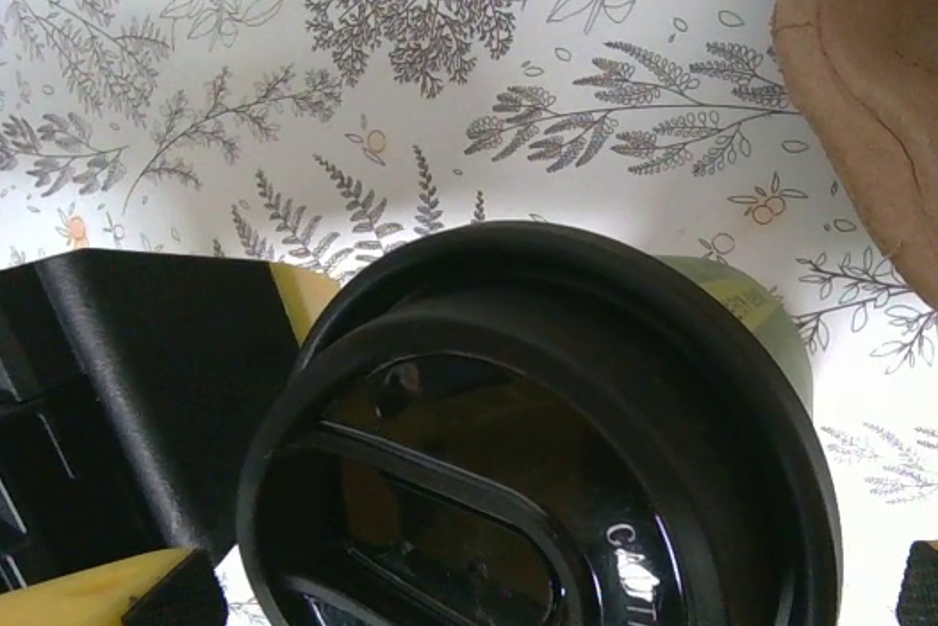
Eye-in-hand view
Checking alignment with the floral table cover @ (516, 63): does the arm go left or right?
Left
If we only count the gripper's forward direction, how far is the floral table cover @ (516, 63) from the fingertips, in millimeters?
149 millimeters
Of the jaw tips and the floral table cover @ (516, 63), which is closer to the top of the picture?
The floral table cover @ (516, 63)
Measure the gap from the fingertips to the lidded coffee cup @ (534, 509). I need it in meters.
0.016 meters
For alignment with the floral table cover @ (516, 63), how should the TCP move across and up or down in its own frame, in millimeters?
Left by 11 millimeters, then up by 51 millimeters
